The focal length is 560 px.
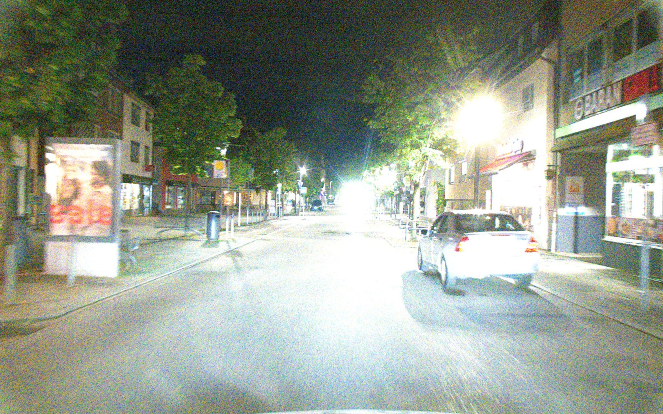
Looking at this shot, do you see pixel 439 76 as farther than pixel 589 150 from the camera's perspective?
Yes

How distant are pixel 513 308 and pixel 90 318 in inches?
232

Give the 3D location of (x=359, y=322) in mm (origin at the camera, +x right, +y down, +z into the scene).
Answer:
(294, 1455, 7169)

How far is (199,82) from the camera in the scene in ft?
73.3

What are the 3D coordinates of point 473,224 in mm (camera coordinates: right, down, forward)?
(2440, 354, 9962)

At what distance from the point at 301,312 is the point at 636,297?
18.4 ft

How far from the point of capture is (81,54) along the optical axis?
443 inches

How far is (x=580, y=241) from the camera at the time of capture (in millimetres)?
18765

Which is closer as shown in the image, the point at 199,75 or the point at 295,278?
the point at 295,278

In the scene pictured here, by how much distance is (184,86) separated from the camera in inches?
931

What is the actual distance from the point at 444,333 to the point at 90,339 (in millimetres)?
4028

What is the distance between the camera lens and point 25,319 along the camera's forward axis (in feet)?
23.1

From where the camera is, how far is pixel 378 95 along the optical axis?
22.3 metres

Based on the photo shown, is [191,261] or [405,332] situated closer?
[405,332]

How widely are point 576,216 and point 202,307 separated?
1472 centimetres

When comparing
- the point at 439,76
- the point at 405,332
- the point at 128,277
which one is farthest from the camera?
the point at 439,76

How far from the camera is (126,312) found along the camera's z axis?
7.71 meters

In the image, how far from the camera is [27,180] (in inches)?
988

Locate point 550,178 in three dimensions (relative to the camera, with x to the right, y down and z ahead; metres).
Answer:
(7.55, -0.86, 19.72)

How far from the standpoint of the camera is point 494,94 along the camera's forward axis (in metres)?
27.3

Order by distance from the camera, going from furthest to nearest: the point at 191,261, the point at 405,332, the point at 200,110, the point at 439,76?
the point at 200,110, the point at 439,76, the point at 191,261, the point at 405,332

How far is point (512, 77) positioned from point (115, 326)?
21281 mm

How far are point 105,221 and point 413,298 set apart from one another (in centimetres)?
615
